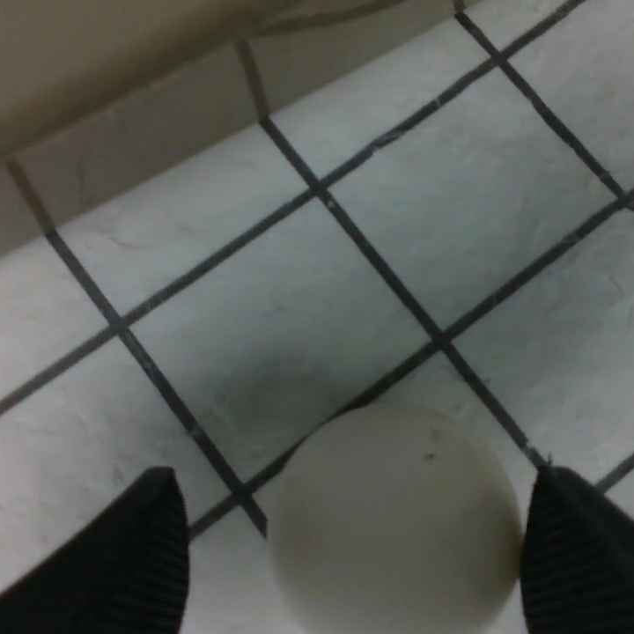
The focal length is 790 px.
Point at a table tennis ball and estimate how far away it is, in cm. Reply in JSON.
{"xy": [393, 512], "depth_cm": 11.5}
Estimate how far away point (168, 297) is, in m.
0.15
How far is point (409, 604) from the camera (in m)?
0.11
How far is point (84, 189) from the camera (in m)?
0.14
